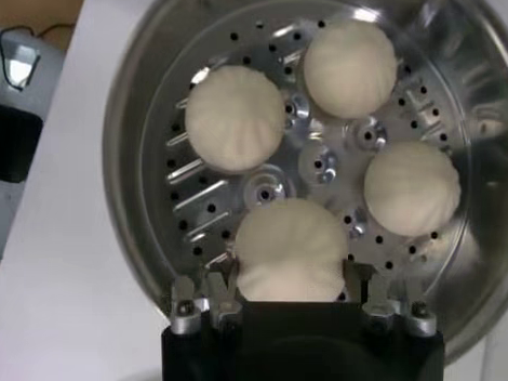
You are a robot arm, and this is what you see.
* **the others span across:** 3.0 inches.
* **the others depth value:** 9.8 inches.
